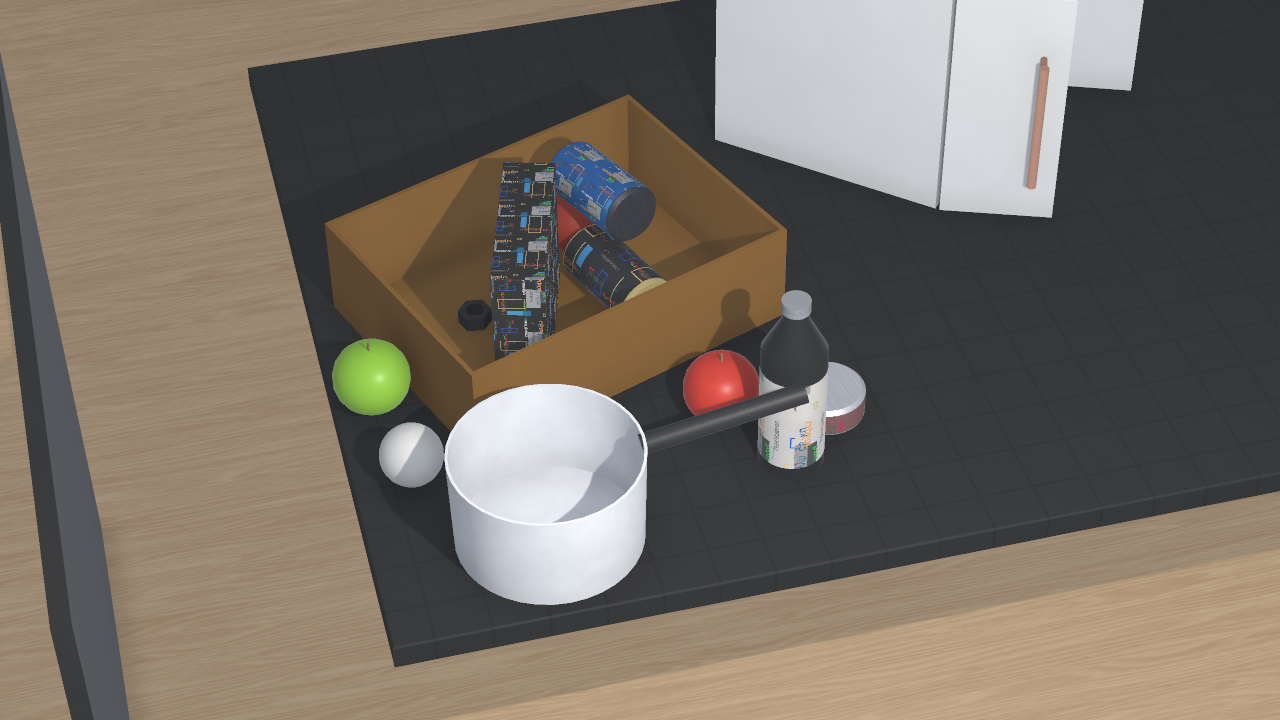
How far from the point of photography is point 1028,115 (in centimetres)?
293.5

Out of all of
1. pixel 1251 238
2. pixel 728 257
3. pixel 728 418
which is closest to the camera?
pixel 728 418

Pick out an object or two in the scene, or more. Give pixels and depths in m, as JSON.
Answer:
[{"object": "can", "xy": [603, 191], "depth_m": 2.836}, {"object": "ball", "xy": [411, 454], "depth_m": 2.673}]

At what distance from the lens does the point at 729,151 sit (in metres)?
3.130

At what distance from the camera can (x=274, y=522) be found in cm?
372.8

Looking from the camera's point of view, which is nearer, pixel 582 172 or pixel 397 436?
pixel 397 436

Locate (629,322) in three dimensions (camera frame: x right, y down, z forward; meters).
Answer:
(-0.011, -0.039, 2.764)

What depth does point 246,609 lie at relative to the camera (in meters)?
3.606

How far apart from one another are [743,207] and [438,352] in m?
0.395

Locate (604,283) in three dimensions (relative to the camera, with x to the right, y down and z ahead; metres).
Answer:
(-0.039, -0.083, 2.874)

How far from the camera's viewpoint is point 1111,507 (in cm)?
268.9

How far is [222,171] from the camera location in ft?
14.187

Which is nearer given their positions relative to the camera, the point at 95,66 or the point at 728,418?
the point at 728,418

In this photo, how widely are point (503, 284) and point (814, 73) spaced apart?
51.7 cm

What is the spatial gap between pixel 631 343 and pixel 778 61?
0.437 meters

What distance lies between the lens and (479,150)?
10.292ft

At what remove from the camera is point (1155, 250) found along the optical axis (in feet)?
9.799

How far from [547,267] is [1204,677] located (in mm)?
1244
